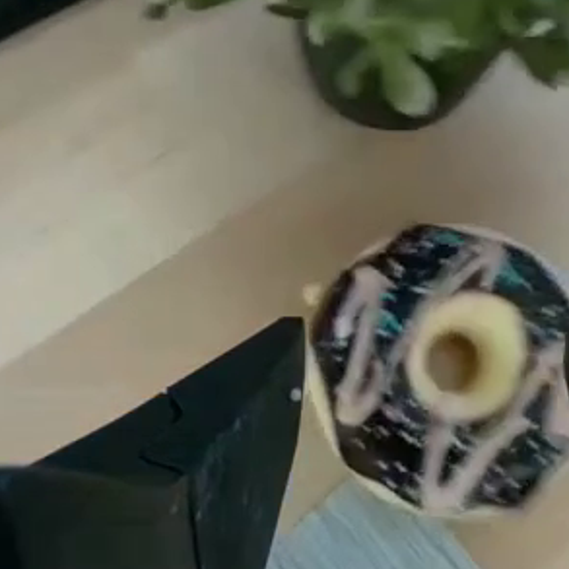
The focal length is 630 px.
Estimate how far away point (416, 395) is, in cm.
16.1
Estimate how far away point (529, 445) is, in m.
0.160
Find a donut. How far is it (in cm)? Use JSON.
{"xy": [443, 317], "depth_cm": 16.9}
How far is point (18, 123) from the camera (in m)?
0.203
